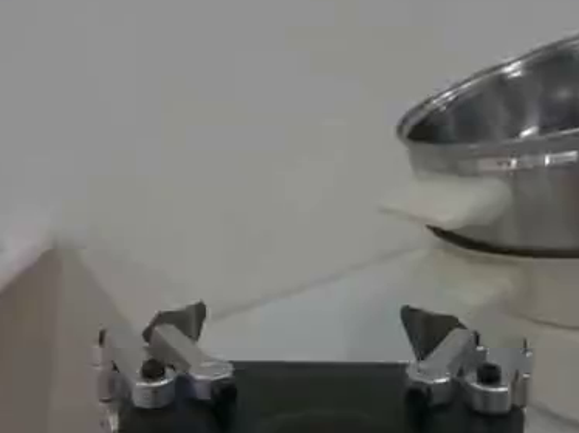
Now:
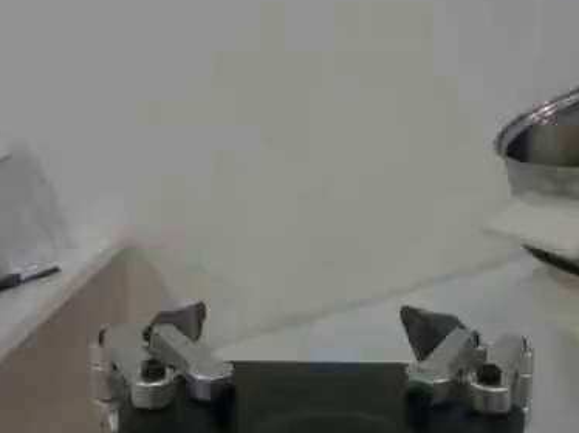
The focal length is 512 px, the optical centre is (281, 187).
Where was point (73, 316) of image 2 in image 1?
[2, 319]
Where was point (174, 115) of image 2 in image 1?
[97, 110]
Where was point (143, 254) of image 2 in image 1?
[73, 253]
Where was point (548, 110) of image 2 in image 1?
[449, 96]
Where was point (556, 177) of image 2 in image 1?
[445, 154]
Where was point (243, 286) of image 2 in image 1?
[177, 279]
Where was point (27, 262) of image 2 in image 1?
out of view
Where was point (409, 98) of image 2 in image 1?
[330, 88]
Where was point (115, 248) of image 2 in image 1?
[42, 247]
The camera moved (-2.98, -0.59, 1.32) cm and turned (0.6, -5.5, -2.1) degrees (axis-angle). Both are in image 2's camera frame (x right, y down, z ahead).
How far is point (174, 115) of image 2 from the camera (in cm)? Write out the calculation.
Same point in image 1: (97, 110)
Lens distortion: small
Corrected for the turn = (97, 110) rotated by (-0.6, 5.5, 2.1) degrees = (154, 112)
Shift in x = 154 − 174 = -20 px
Pixels from centre = 154 − 281 = -127 px
Depth = (focal length × move right − pixels from centre × move ahead) ÷ shift = (512 × (-2.98) − (-127) × 1.32) ÷ (-20) = (-1525.76 − (-167.64)) ÷ (-20) = -1358.12 ÷ (-20) = 67.9 cm
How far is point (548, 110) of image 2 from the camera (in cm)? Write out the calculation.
Same point in image 1: (449, 96)
Lens distortion: small
Corrected for the turn = (449, 96) rotated by (-0.6, 5.5, 2.1) degrees = (508, 106)
Shift in x = 508 − 548 = -40 px
Pixels from centre = 508 − 281 = 227 px
Depth = (focal length × move right − pixels from centre × move ahead) ÷ shift = (512 × (-2.98) − 227 × 1.32) ÷ (-40) = (-1525.76 − 299.64) ÷ (-40) = -1825.4 ÷ (-40) = 45.6 cm
